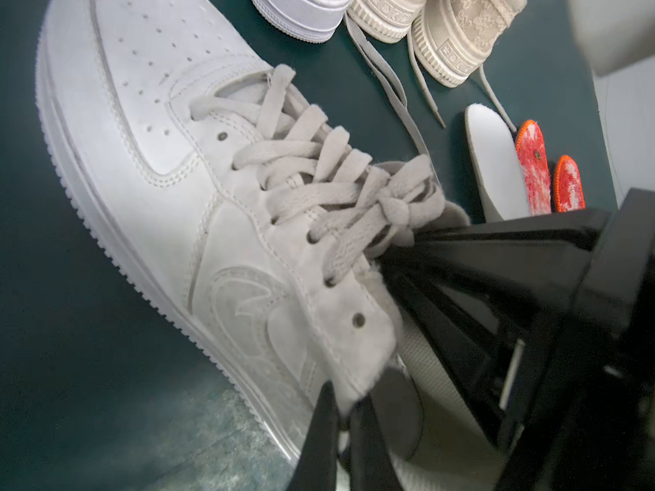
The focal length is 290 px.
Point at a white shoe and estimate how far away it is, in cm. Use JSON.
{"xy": [231, 203], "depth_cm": 10.1}
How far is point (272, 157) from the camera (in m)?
0.109
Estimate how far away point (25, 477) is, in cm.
11.8
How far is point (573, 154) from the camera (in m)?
0.444
